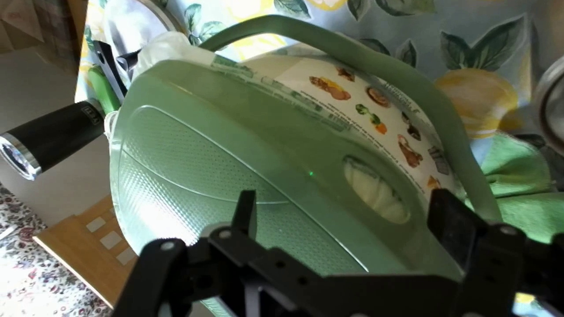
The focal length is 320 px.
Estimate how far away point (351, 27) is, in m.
0.299
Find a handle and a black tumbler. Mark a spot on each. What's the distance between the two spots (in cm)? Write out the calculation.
Handle: at (383, 66), depth ≈ 22.9 cm
Black tumbler: at (57, 136), depth ≈ 59.2 cm
Offset across the image ≈ 48.4 cm
Depth offset = 59.2 - 22.9 = 36.3 cm
Distance = √(offset across the image² + depth offset²) = √(48.4² + 36.3²) = 60.5 cm
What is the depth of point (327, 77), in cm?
22.2
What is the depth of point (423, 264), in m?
0.157
